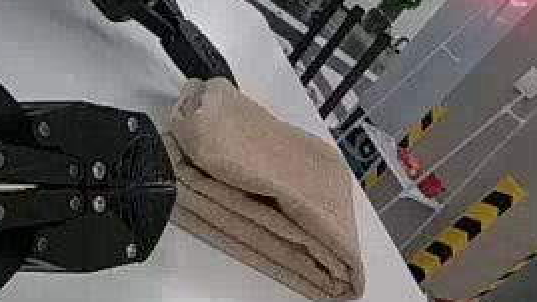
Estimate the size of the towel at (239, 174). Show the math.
Physical size ≈ 16.7 cm
Edges: (165, 132), (358, 242)
Size in pixels = √((358 - 165)² + (242 - 132)²) = 222 px
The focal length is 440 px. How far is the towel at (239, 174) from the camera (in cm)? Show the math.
Depth = focal length · physical size / size in pixels = 440 · 16.7 / 222 = 33.1 cm
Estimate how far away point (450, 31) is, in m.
2.525
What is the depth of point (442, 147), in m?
2.337
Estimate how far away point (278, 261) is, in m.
0.326
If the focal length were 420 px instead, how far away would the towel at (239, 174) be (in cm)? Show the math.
Depth = focal length · physical size / size in pixels = 420 · 16.7 / 222 = 31.6 cm
